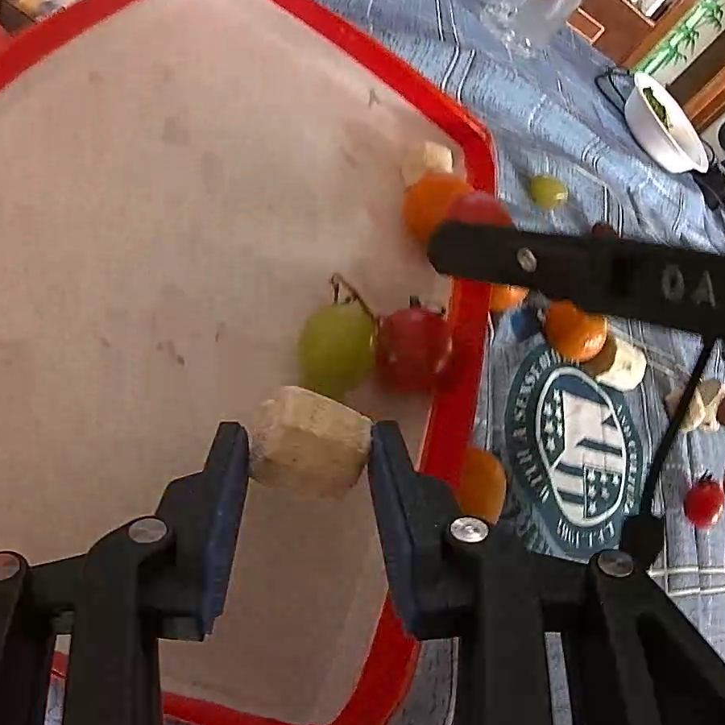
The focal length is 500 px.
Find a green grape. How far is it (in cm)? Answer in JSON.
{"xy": [337, 337], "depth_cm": 15.7}
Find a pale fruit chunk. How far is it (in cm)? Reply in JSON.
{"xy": [311, 443], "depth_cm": 10.9}
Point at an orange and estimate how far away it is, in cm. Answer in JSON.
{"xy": [427, 200], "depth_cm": 21.2}
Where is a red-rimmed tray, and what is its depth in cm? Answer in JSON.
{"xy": [15, 320], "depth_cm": 12.8}
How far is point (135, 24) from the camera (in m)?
0.20
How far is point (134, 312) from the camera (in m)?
0.15
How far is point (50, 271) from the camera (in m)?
0.14
